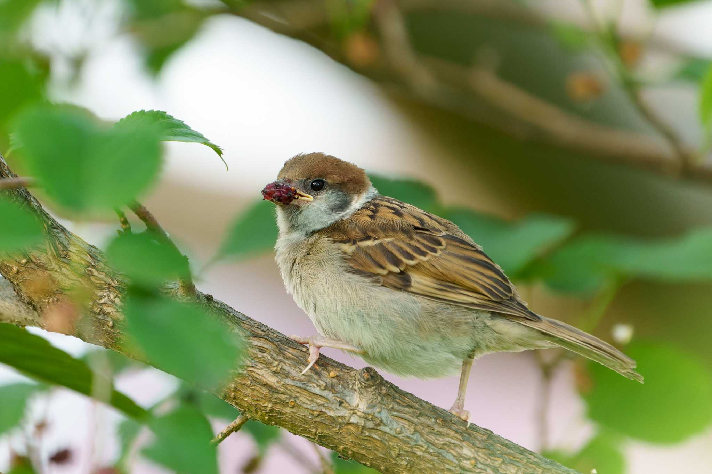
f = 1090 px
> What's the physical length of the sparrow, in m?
about 0.130 meters
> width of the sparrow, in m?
about 0.063 meters
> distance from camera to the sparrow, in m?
about 0.335 meters
